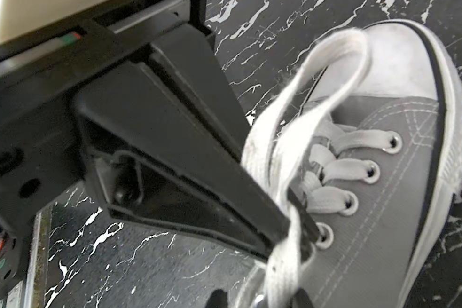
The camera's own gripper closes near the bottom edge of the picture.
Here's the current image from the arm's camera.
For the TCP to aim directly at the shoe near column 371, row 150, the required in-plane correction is 42 mm to the right and 19 mm up.
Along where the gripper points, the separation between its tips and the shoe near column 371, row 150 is 53 mm.
